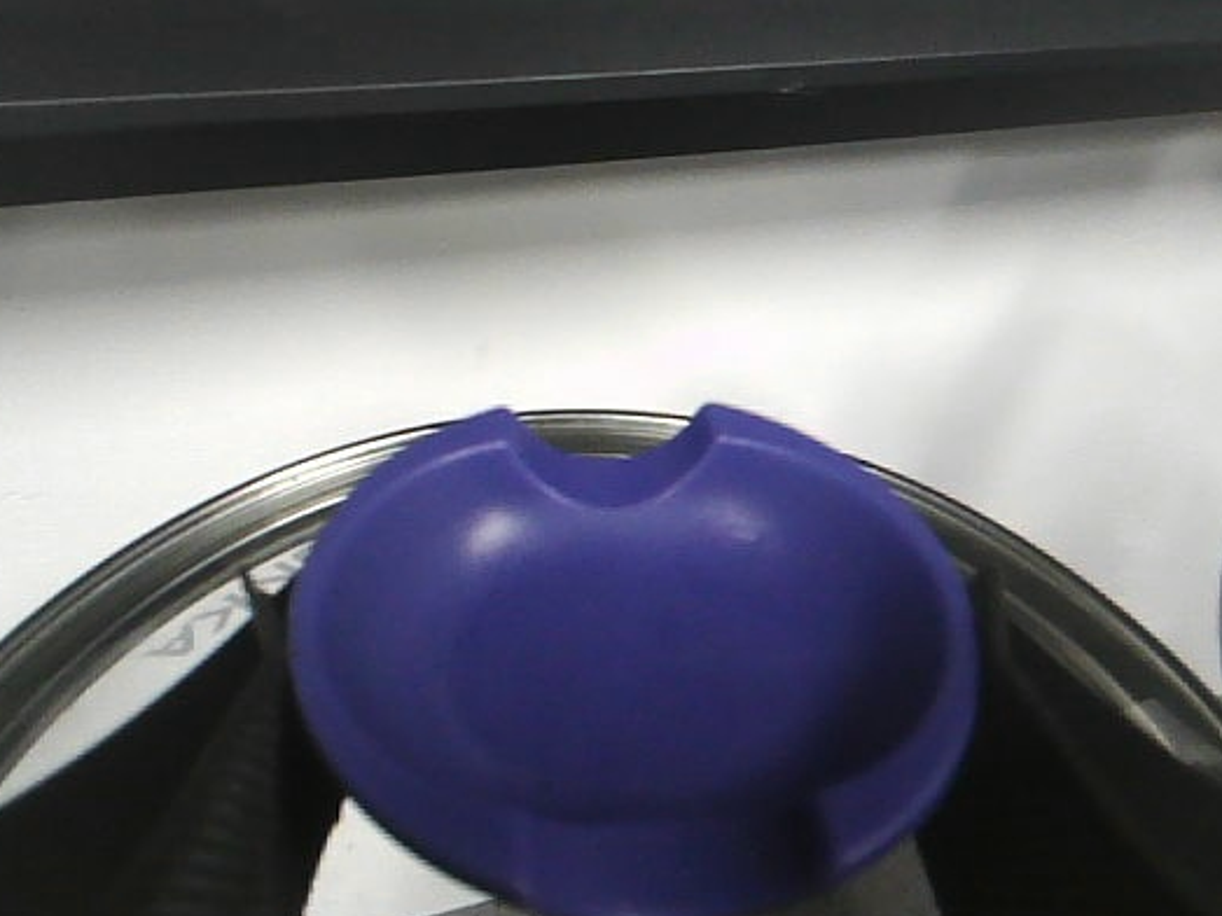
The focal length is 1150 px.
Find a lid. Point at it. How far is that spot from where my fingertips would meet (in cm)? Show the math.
Where the fingertips would meet: pixel (635, 650), depth ≈ 11.6 cm
Lid: pixel (627, 674), depth ≈ 11.2 cm
Forward = object depth - fingertip depth = 11.2 - 11.6 = -0.4 cm
Right of the fingertips ≈ -0.1 cm
Down from the fingertips ≈ 0.1 cm
Distance = √(forward² + right² + down²) = √((-0.4)² + (-0.1)² + 0.1²) = 0.4 cm
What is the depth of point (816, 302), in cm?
38.4
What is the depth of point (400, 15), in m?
0.254
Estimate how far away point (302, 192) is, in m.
0.314
